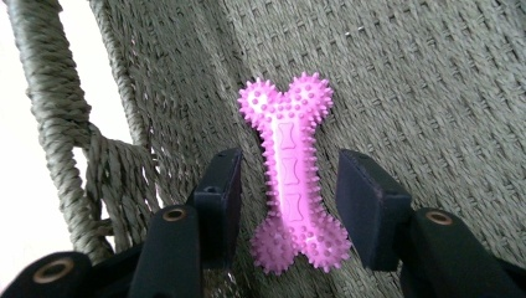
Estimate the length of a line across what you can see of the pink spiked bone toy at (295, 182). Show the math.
True size ≈ 9.1 cm
Opposite edges: (287, 91), (301, 250)
Size in pixels = √((301 - 287)² + (250 - 91)²) = 160 px
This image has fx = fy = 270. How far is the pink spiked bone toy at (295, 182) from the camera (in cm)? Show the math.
Depth = focal length × true size / size in pixels = 270 × 9.1 / 160 = 15.4 cm
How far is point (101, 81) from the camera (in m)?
0.218
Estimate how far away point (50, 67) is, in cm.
8.5
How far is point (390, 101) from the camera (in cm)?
17.7
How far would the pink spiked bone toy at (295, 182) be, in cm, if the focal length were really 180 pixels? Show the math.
Depth = focal length × true size / size in pixels = 180 × 9.1 / 160 = 10.2 cm
